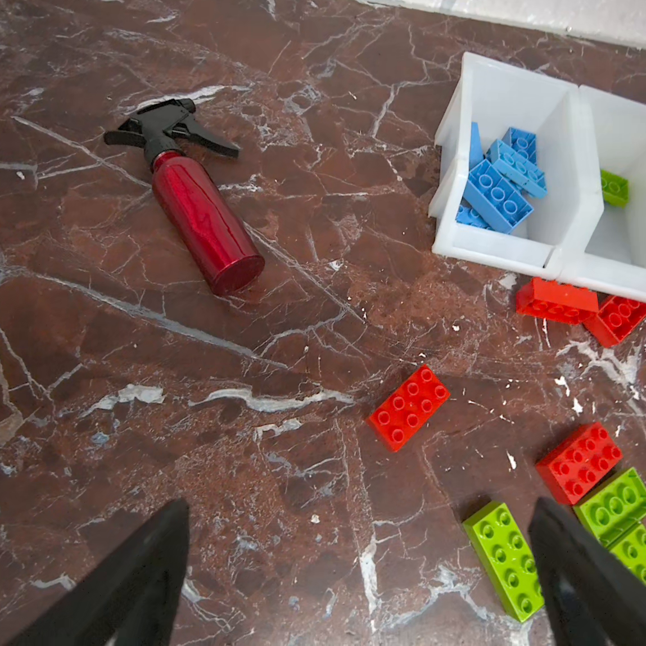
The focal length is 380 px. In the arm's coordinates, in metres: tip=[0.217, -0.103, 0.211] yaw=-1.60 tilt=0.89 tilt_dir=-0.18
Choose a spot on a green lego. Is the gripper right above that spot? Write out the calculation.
Green lego: pixel (505, 555)
Spot straight below the gripper: (304, 497)
Gap right in the picture ~ 0.142 m
Gap up in the picture ~ -0.036 m
Picture right, in the arm's axes = (cos(yaw), sin(yaw)) = (cos(-1.60), sin(-1.60)) = (-0.029, -1.000)
Picture up, in the arm's axes = (-sin(yaw), cos(yaw)) = (1.000, -0.029)
Move = gap right * picture right + gap up * picture up = 0.142 * (-0.029, -1.000) + (-0.036) * (1.000, -0.029) = (-0.040, -0.141) m
New position = tip + move = (0.217, -0.103) + (-0.040, -0.141) = (0.177, -0.244) m
Length of the move = sqrt((-0.040)**2 + (-0.141)**2) = 0.147 m
Lined up (within 0.02 m)? 0.147 >= 0.02, so no
